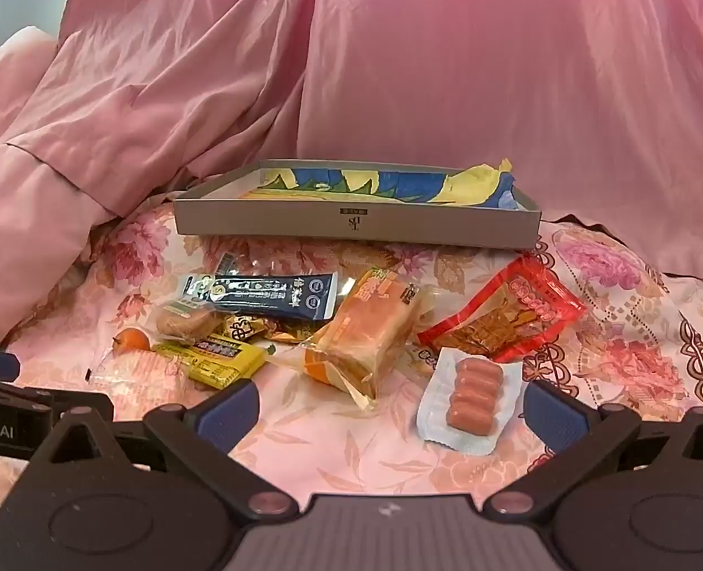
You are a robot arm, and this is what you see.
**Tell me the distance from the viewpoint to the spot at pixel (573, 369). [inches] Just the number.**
11.8

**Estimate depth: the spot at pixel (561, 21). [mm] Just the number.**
504

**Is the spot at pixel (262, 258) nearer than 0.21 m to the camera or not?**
nope

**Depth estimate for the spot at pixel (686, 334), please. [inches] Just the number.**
11.4

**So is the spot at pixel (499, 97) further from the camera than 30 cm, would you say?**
yep

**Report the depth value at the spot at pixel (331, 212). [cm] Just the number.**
35.2

